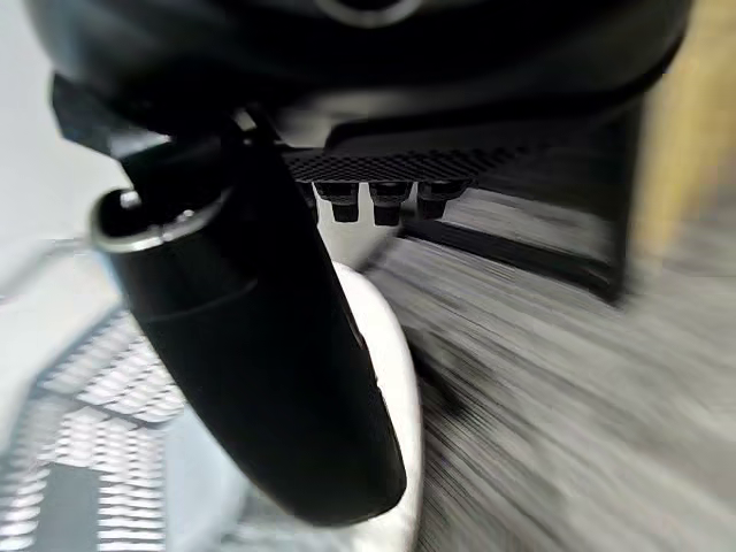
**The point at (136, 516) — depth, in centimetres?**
40 cm

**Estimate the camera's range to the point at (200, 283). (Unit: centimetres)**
6 cm

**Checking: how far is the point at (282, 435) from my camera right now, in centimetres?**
7 cm

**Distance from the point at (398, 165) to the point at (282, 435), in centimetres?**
6 cm

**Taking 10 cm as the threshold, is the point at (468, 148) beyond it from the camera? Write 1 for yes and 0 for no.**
0

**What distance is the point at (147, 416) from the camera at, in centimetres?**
49 cm

